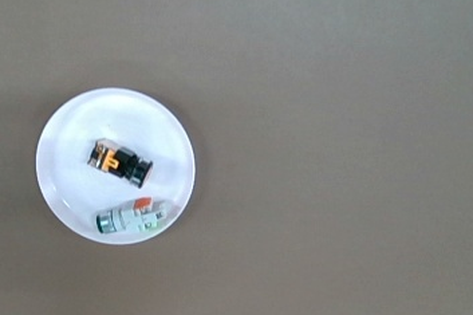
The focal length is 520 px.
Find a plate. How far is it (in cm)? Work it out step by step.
Position in the image: (121, 115)
Endpoints: (36, 166), (194, 166)
Size in the image = 194 - 36 = 158 px
Real size ≈ 18.4 cm
Depth = focal length * real size / size in the image = 520 * 18.4 / 158 = 60.6 cm
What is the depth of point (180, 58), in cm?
57.5
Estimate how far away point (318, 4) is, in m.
0.554
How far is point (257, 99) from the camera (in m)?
0.588
